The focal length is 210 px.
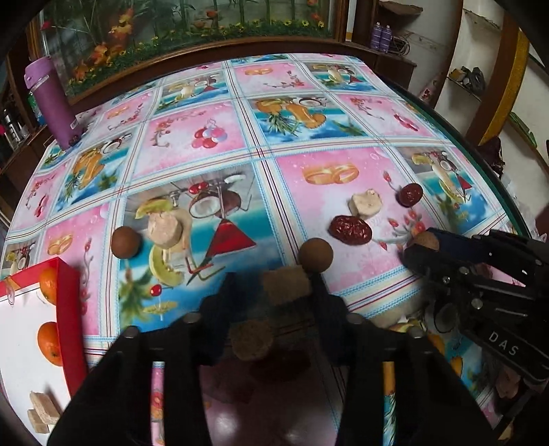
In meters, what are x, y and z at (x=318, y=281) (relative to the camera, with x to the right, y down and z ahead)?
(0.025, 0.029, 0.107)

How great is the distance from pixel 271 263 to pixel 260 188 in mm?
63

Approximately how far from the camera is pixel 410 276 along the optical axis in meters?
0.12

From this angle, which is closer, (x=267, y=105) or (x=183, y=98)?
(x=267, y=105)

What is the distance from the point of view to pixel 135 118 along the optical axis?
0.820ft

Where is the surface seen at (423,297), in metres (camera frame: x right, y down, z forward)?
(0.107, 0.050, 0.115)

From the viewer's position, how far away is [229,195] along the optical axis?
160 mm

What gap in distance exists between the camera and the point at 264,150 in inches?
7.44

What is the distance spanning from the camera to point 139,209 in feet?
0.50

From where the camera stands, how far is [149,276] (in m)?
0.12

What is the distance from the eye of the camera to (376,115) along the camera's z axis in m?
0.25

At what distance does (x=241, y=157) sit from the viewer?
18.4cm

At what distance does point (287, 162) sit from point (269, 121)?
75mm

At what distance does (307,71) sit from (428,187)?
313mm

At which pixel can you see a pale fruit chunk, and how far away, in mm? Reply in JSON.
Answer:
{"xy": [287, 286], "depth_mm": 104}

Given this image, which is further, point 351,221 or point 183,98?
point 183,98

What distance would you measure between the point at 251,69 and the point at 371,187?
0.33 meters

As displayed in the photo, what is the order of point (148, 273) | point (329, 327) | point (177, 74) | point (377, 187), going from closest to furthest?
point (329, 327), point (148, 273), point (377, 187), point (177, 74)
